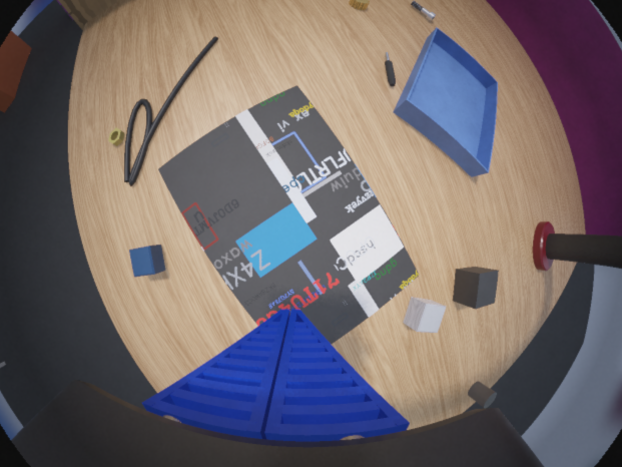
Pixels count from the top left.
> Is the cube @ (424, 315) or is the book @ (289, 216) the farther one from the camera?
The cube is further.
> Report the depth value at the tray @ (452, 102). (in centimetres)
I'd estimate 22.1 centimetres.
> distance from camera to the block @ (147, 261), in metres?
Approximately 0.150 metres.
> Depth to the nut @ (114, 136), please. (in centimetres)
About 15.9 centimetres.
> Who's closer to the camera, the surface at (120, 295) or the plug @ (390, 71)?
The surface at (120, 295) is nearer.
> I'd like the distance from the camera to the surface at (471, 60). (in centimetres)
Estimated at 20.9 centimetres.
